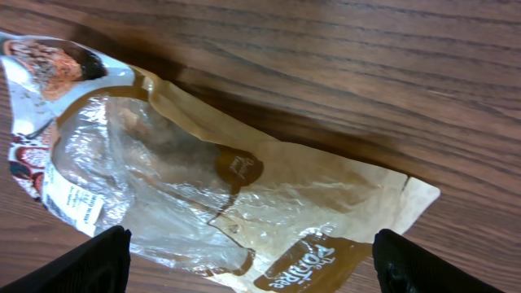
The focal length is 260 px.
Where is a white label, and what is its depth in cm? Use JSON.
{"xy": [73, 203], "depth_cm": 13.9}
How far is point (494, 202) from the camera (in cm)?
14.6
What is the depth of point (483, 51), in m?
0.12
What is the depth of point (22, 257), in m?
0.23
